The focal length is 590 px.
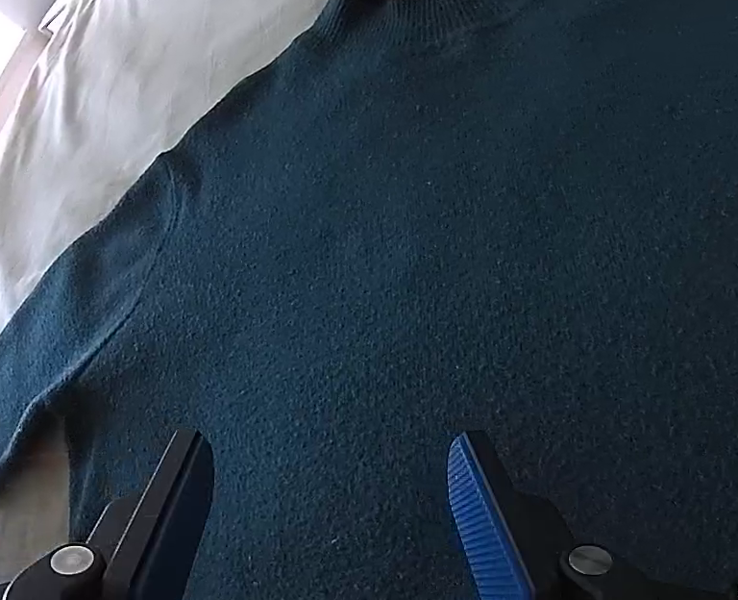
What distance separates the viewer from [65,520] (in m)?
0.27

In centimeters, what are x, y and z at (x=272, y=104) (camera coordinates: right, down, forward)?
(-5.4, -11.1, 32.0)

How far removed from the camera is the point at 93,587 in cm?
6.8

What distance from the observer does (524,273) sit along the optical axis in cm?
18.9

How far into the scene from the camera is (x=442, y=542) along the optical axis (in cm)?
16.6

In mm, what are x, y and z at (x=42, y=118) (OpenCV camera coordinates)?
(-398, -223, 626)

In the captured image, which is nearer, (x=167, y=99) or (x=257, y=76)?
(x=257, y=76)

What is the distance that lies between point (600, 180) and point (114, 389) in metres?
0.25

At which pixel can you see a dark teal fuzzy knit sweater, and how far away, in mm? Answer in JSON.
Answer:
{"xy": [586, 271], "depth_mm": 177}

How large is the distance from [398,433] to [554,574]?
11.8 centimetres

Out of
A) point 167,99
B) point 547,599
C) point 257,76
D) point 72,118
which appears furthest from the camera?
point 72,118

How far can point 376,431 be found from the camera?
0.20 m

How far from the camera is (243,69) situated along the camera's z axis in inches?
14.58

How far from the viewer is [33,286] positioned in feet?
1.35

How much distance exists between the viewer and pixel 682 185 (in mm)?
166

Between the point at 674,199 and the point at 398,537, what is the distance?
0.444ft

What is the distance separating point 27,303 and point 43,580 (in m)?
0.39

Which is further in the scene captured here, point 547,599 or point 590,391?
point 590,391
